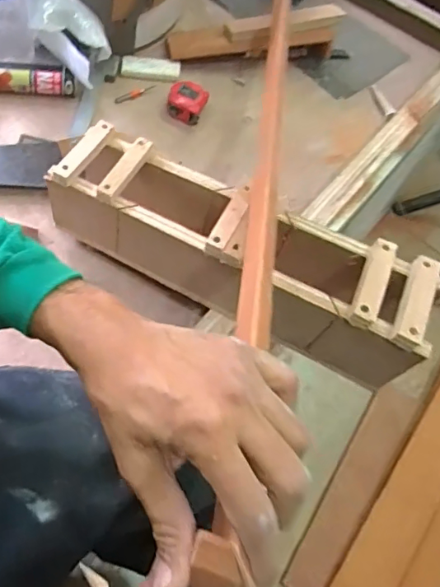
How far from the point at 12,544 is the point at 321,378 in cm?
75.7

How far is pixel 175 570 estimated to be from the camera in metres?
0.285

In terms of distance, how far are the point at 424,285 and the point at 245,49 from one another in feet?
1.732

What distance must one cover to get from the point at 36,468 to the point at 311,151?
64.4cm

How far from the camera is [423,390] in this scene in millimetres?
1099

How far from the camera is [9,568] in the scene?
0.402m

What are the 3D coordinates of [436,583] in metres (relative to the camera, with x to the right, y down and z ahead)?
(0.306, 0.432, 0.927)

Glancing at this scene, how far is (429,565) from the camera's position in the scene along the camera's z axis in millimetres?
939

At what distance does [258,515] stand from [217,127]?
0.666 metres

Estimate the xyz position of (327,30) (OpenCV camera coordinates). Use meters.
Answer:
(0.172, -0.460, 0.862)

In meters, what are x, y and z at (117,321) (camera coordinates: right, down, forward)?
(-0.070, 0.015, 0.317)

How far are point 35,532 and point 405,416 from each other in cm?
81.4

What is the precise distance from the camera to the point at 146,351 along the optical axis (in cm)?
30.3

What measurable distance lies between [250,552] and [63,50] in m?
0.703

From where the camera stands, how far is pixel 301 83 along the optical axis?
2.988ft

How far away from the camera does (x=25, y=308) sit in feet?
1.033

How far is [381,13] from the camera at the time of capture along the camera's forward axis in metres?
0.995

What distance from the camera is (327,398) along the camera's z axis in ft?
3.503
